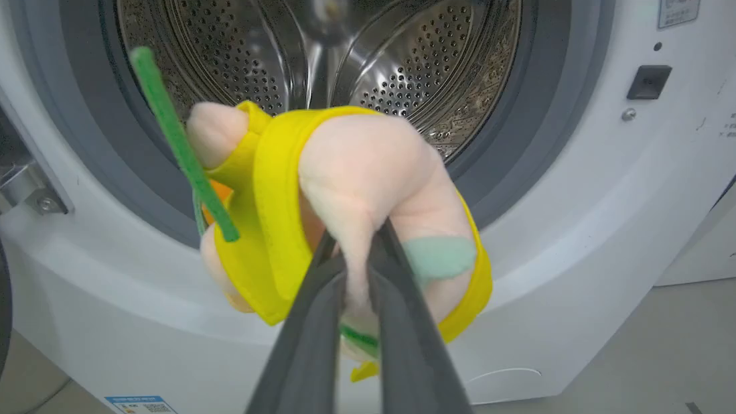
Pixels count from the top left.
What distance is point (590, 289) from the camera at? [cm] Leave out the unit. 30.8
What distance is point (12, 43) from the camera at? [cm] Leave out the unit. 16.4
What distance is point (11, 118) from the camera at? [cm] Leave out the unit. 18.5
What distance is point (354, 13) from the camera at? [cm] Leave out the unit. 50.8
What distance is point (235, 11) from the camera at? [cm] Leave out the unit. 49.4
What distance is point (686, 256) from the camera at? [cm] Leave out the unit. 58.0
what's the real distance point (590, 289) to point (12, 43)
[cm] Leave out the unit. 46.0
If you stretched a string from point (11, 118) straight to point (235, 11), how long would it be? [cm] Leave out the unit. 39.8
